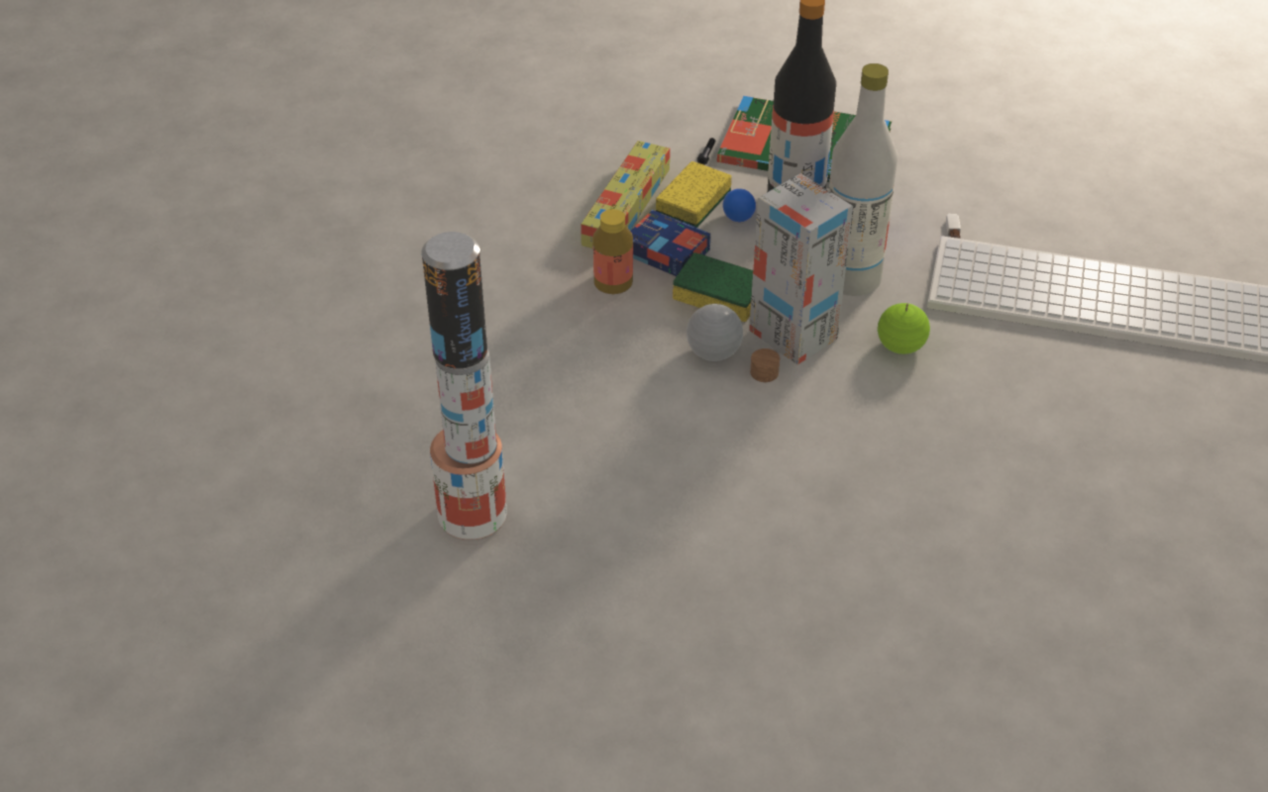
Could you check if the sponge at pixel (714,284) is closer to the camera than 340 cm? Answer yes or no.
=> Yes
Where along the depth axis is the spot at (710,274), counting from the camera?
=> The spot at (710,274) sits about 206 cm away.
The sponge at pixel (714,284) from the spot at (1000,198), distance?
=> Around 44 cm.
